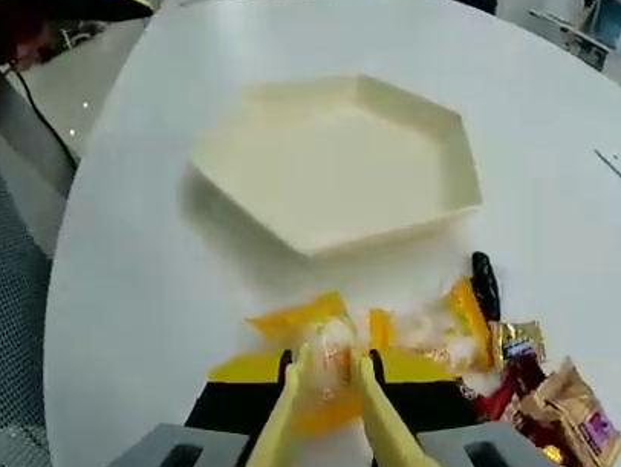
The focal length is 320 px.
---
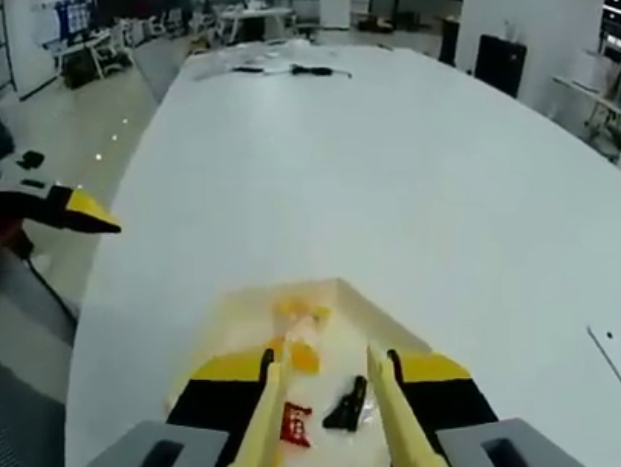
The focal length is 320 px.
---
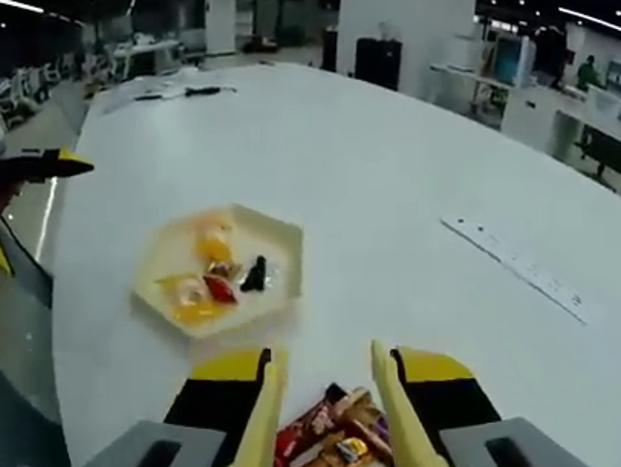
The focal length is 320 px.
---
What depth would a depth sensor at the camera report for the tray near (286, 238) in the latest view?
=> 41.9 centimetres
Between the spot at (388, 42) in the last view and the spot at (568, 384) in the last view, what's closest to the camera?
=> the spot at (568, 384) in the last view
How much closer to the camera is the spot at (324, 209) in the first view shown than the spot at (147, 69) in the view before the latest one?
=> 62.3 centimetres
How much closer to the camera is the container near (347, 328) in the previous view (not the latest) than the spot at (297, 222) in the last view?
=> 18.2 centimetres
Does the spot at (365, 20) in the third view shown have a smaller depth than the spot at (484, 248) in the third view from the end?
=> nope
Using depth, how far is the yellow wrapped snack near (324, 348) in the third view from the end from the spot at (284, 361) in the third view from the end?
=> 4.1 centimetres
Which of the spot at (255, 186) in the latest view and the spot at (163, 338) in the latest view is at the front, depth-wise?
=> the spot at (163, 338) in the latest view
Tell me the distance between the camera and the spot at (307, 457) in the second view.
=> 20.8 centimetres
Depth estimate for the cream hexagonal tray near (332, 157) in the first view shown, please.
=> 24.9 centimetres
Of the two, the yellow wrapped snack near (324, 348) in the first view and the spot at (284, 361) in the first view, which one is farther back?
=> the yellow wrapped snack near (324, 348) in the first view
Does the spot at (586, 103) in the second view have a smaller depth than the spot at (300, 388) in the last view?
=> nope
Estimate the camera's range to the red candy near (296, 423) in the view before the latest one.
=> 21.6 centimetres
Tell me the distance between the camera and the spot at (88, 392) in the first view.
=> 13.3 centimetres
